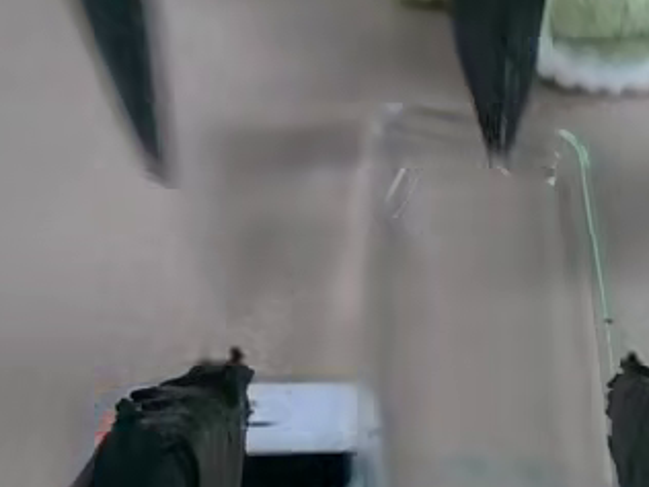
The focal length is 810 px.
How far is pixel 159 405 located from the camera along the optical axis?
0.08 meters

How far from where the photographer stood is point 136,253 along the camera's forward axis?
0.19 meters

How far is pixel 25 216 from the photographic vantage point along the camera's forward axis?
0.19 m

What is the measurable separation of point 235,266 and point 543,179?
0.275ft

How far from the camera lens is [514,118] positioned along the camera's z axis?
16.9cm

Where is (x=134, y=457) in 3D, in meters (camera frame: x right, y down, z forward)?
(-0.017, 0.019, 0.070)

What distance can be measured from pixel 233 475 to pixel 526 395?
0.322 ft

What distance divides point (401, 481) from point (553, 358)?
0.05m

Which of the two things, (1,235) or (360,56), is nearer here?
(1,235)

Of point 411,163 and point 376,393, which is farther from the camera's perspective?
point 411,163

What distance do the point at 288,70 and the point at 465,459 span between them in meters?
0.12

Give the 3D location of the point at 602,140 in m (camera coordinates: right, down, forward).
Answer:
(0.076, -0.028, 0.223)

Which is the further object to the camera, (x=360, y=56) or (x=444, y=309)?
(x=360, y=56)

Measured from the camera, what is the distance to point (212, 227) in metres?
0.20

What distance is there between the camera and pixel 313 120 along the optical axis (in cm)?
22.0

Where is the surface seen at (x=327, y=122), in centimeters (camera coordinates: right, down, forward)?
(0.1, -3.2, 22.0)

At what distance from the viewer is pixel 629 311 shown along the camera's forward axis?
19.0 centimetres

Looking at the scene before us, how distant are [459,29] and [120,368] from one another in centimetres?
10.4

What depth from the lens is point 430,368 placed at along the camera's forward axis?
0.586ft

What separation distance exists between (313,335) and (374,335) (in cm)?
1.4

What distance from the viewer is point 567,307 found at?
0.19 meters
